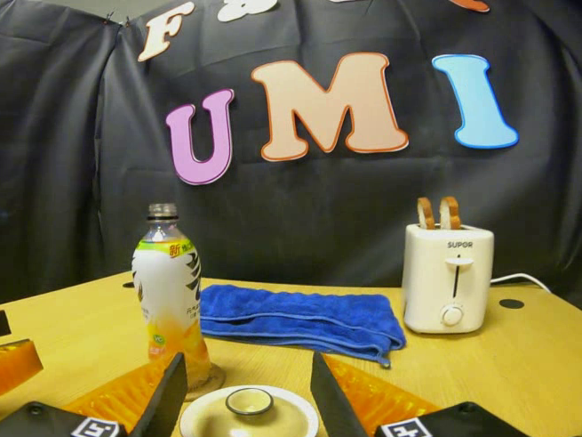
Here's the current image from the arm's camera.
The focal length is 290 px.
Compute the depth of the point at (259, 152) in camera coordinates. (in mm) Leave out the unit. 843
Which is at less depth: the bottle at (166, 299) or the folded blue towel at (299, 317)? bottle
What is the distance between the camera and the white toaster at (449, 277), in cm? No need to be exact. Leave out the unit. 34
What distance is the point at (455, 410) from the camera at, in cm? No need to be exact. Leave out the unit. 6
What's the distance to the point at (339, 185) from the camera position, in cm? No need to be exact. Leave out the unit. 75
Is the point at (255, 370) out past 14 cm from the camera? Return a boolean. true
